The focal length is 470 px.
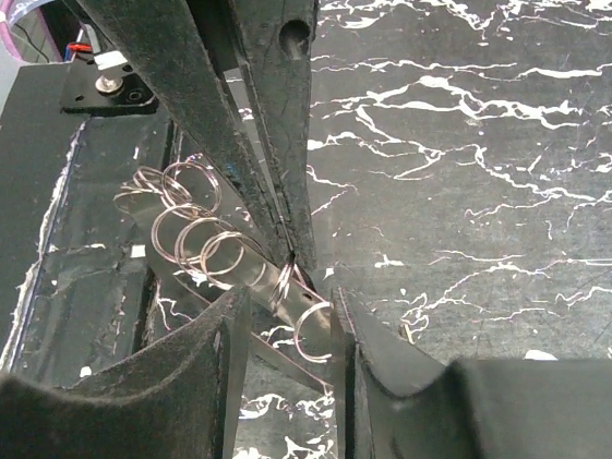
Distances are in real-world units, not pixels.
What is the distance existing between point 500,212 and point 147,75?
0.240 meters

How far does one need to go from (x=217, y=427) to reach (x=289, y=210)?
0.067 meters

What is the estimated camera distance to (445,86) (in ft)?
1.153

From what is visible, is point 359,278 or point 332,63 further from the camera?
point 332,63

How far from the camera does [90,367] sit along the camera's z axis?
24.8 cm

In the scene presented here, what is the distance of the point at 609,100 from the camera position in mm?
341

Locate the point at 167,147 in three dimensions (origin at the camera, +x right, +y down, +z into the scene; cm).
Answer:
(-9.6, -5.6, 32.9)

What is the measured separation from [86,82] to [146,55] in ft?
0.946

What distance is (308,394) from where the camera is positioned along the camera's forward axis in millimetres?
236

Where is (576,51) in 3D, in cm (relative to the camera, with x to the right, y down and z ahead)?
(21.4, -14.0, 37.0)

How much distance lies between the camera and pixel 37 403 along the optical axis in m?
0.041

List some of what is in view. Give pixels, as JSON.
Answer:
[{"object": "keyring", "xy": [188, 229]}]

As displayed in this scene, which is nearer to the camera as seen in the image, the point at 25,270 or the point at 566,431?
the point at 566,431

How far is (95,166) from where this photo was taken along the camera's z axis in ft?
1.052

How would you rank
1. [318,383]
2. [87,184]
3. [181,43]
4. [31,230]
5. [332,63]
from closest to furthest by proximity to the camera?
1. [181,43]
2. [318,383]
3. [31,230]
4. [87,184]
5. [332,63]

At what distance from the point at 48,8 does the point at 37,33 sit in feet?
0.128

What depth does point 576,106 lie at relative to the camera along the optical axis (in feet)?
1.111

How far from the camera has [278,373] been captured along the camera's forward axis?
0.242 meters
